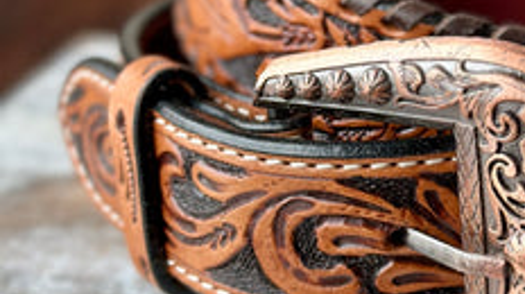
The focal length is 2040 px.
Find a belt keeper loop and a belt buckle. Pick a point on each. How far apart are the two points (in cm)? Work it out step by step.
Belt keeper loop: pixel (143, 163), depth ≈ 37.3 cm
Belt buckle: pixel (503, 209), depth ≈ 34.8 cm
Difference in the image plane ≈ 6.6 cm
Depth difference = 37.3 - 34.8 = 2.5 cm
Straight-line distance = √(difference in the image plane² + depth difference²) = √(6.6² + 2.5²) = 7.1 cm
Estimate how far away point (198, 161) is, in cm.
36.7
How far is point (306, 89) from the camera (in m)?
0.358
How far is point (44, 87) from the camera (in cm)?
50.8
